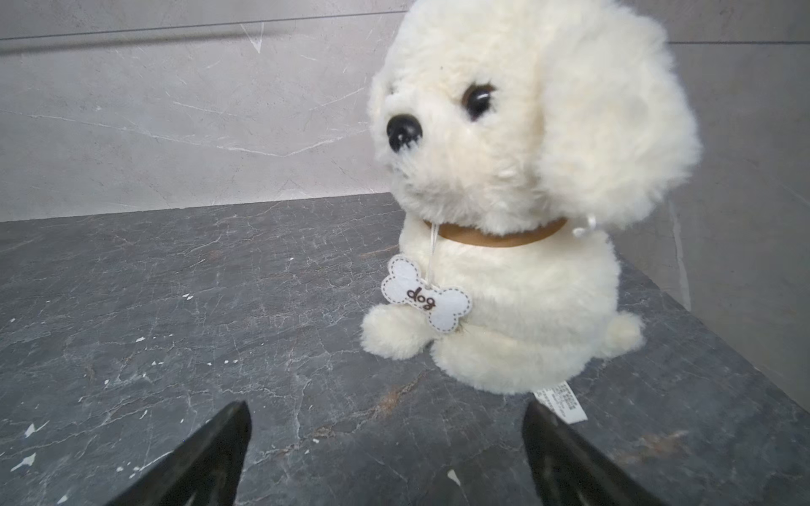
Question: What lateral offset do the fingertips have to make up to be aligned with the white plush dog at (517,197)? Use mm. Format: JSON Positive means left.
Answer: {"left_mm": -54}

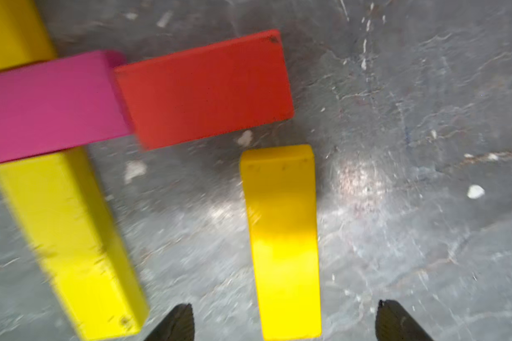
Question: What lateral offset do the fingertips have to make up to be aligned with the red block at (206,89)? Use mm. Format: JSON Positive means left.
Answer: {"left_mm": 28}

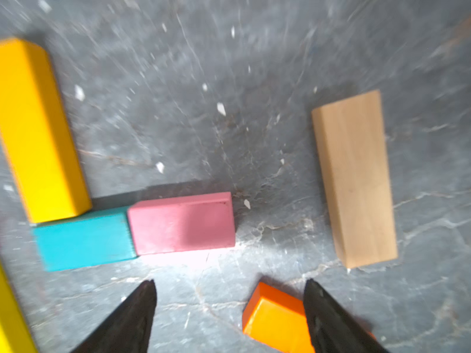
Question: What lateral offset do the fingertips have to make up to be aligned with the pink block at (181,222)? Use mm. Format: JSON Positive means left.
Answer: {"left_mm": 32}

